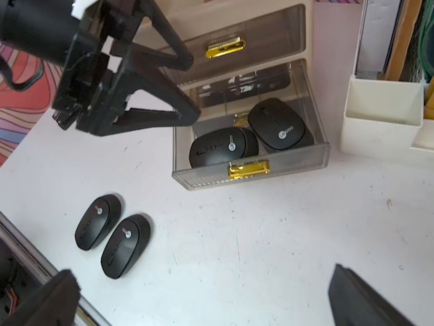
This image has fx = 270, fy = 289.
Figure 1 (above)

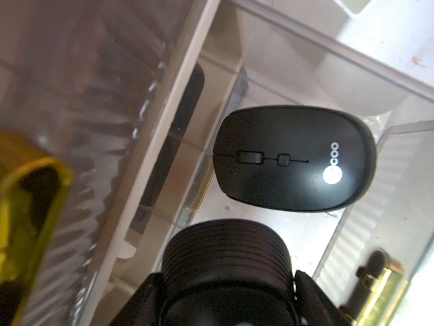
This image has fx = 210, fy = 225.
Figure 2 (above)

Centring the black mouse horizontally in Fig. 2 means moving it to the left.
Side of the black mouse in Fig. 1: left.
